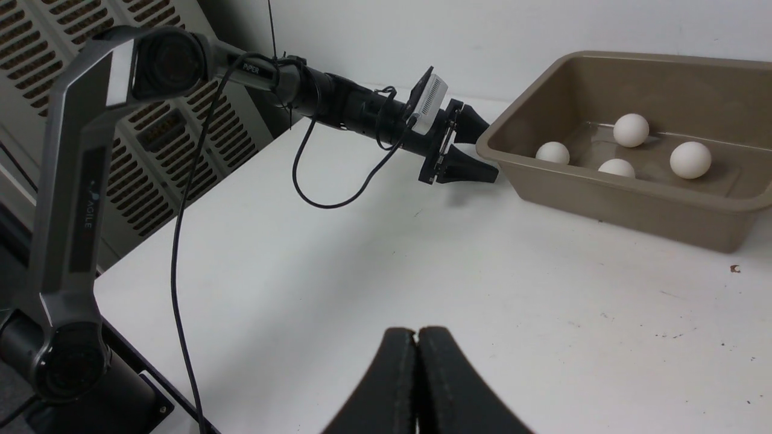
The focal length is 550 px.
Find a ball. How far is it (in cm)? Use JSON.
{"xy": [631, 127], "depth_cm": 64.9}
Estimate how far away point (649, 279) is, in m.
0.53
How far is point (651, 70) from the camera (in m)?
0.64
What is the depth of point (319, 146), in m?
0.93
